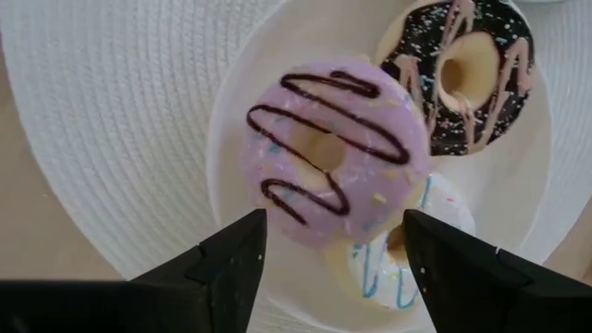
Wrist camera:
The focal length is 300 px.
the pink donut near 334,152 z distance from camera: 11.8 cm
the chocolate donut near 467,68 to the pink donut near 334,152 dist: 8.7 cm
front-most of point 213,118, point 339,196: point 339,196
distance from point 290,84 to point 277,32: 3.1 cm
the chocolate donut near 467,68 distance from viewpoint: 14.7 cm
